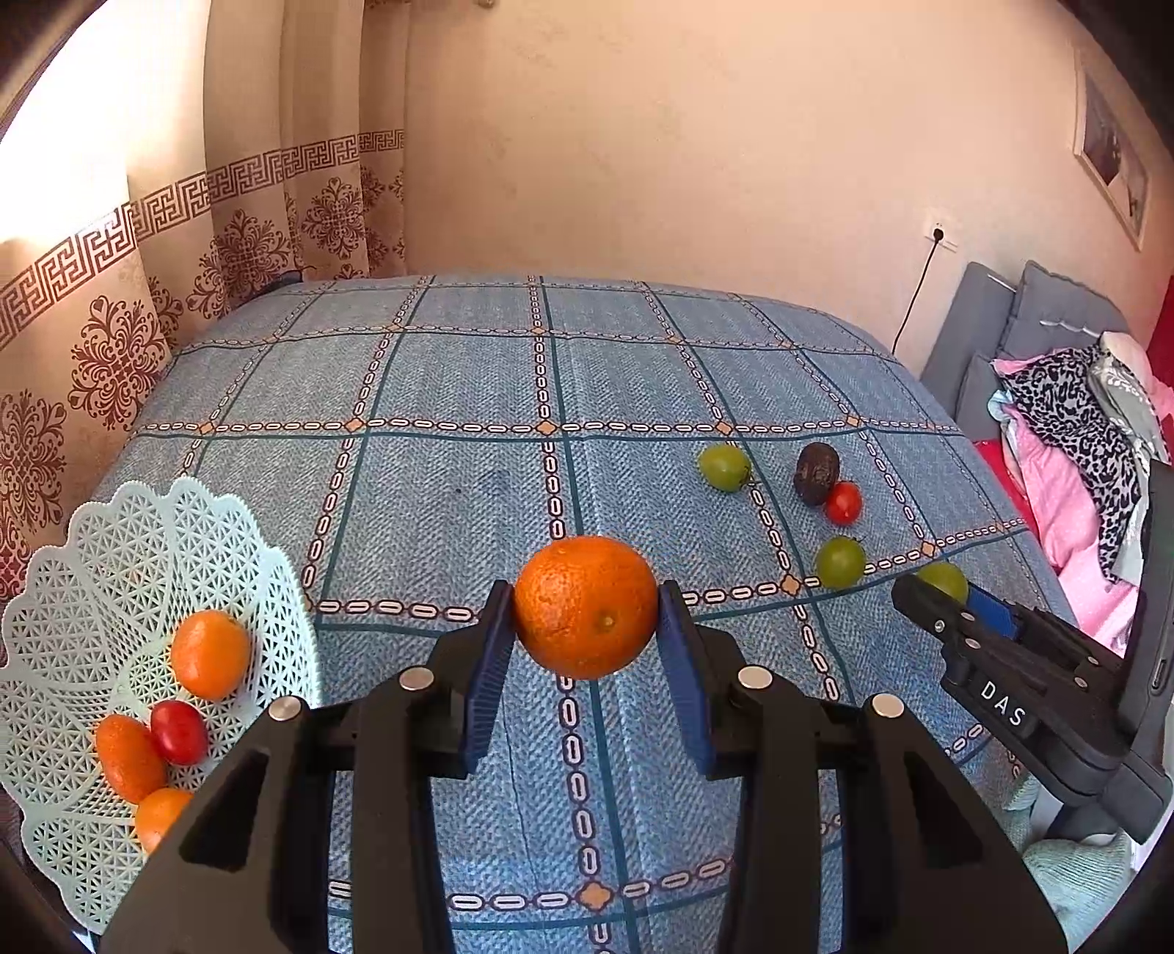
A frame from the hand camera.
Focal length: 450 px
Jaw opening for the orange at (585,594)? A rough figure will do. 0.04 m or so.
Which sits closer to the camera, the lattice basket or the blue cloth at (409,435), in this frame? Going with the lattice basket.
In this picture, how far from the camera is the orange at (585,594)? A rough figure will do. About 0.11 m from the camera.
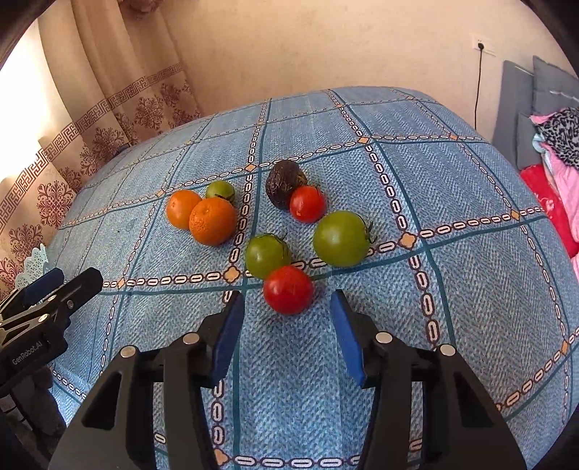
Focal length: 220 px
Jaw opening for the rough-skinned orange fruit at (214,217)? A rough figure will do. 0.04 m or so.
Which sits closer to the camera, the rough-skinned orange fruit at (214,217) or the blue checked bedspread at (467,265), in this frame? Going with the blue checked bedspread.
In this picture, how far from the camera is the green tomato at (268,252)? A rough figure will do. About 0.13 m from the camera.
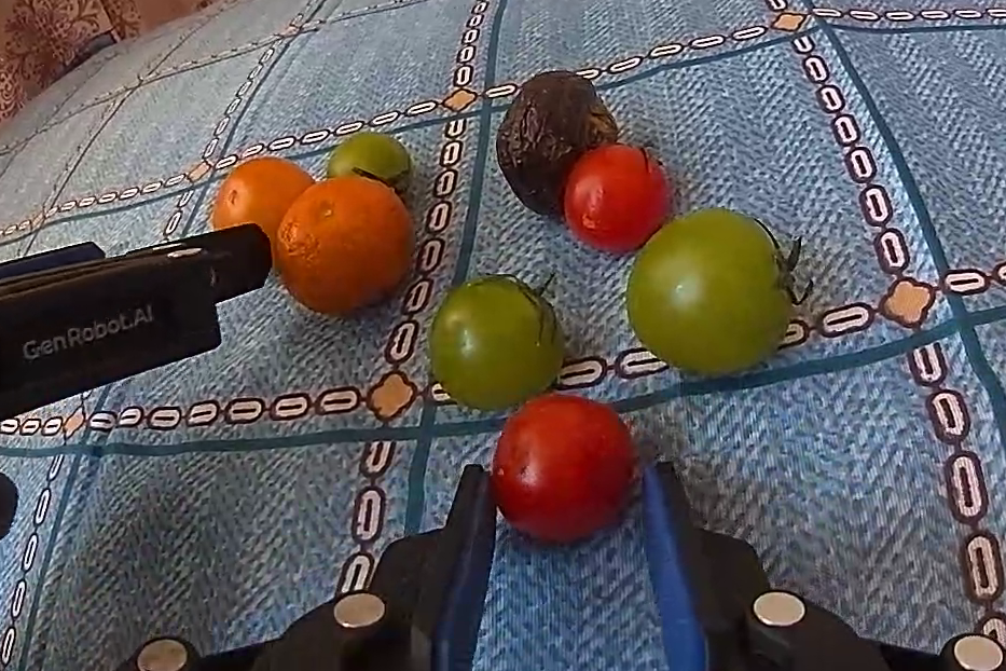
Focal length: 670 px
Jaw opening for the green tomato at (494,330)? A rough figure will do. 0.03 m or so.
Which sits closer to the camera, the green tomato at (494,330) or the dark avocado, in this frame? Going with the green tomato.
In this picture, how far from the camera is the green fruit at (373,155)? A rough figure will do. About 0.20 m from the camera.
